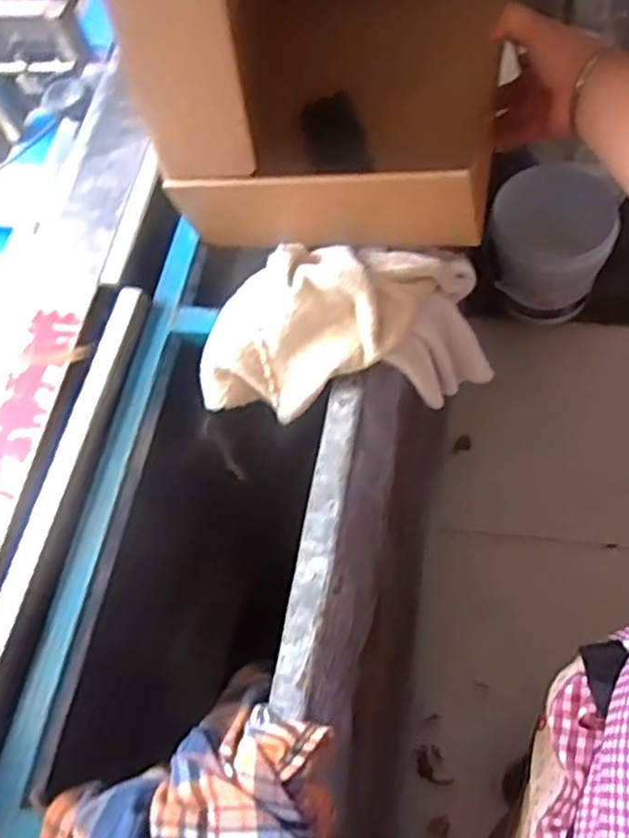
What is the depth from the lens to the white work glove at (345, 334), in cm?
59.8
